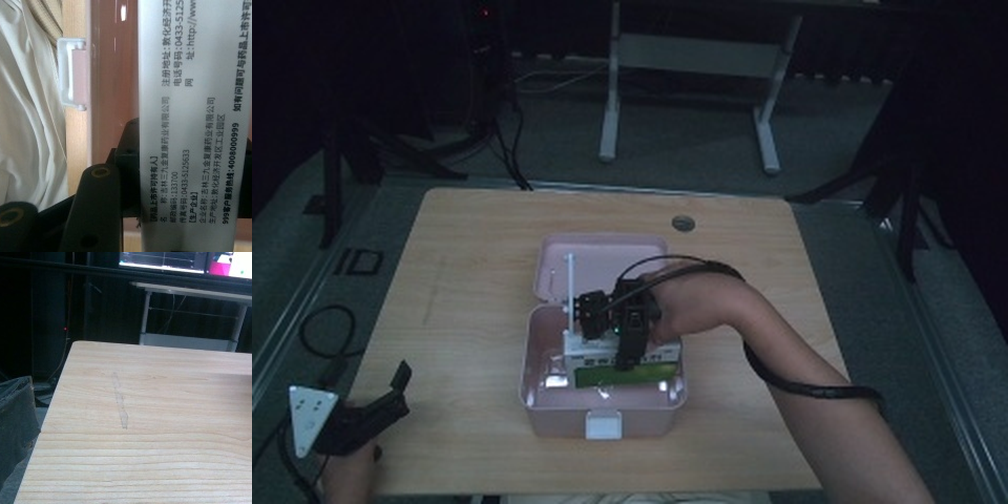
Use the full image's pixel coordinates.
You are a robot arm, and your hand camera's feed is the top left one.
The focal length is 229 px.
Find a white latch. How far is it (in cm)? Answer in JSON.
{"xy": [73, 73], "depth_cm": 13.5}
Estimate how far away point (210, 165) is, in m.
0.071
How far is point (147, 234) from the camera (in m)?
0.079
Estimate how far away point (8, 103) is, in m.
0.252
